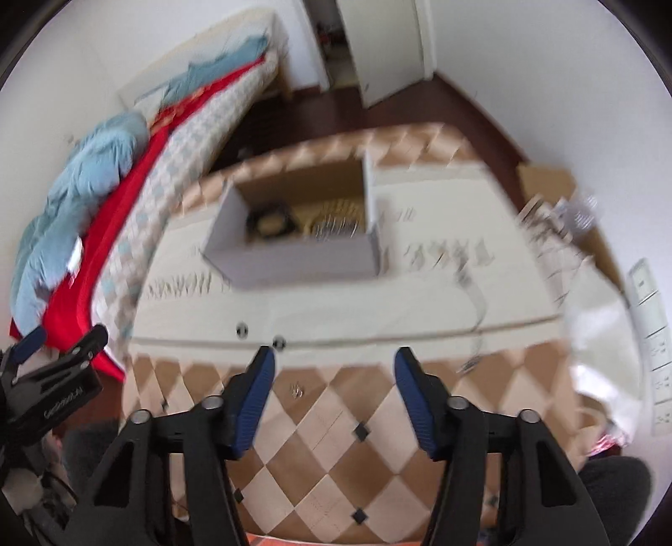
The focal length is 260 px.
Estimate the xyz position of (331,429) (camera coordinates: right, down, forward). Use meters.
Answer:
(-0.003, 0.127, 0.204)

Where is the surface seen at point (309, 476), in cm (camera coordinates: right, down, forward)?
(-2.2, 17.0, 18.5)

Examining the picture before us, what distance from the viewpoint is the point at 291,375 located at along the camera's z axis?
9.30 inches

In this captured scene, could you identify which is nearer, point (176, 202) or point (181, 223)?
point (181, 223)

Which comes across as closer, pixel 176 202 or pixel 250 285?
pixel 250 285

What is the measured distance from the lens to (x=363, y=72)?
3.773 feet

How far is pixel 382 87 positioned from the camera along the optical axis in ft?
4.311

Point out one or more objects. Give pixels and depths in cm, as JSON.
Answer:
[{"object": "open box", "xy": [294, 252], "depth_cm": 23.7}]

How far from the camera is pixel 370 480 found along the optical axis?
0.570ft

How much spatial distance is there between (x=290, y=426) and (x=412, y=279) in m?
0.186

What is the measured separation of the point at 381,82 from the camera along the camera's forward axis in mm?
1288

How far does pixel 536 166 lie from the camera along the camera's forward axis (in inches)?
21.15

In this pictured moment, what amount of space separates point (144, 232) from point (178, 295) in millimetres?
261

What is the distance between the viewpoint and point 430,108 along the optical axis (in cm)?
123.2

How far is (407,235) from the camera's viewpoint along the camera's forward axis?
28.3 cm

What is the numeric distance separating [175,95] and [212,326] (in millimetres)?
1954

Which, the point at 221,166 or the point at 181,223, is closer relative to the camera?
the point at 181,223

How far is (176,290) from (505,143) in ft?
4.570
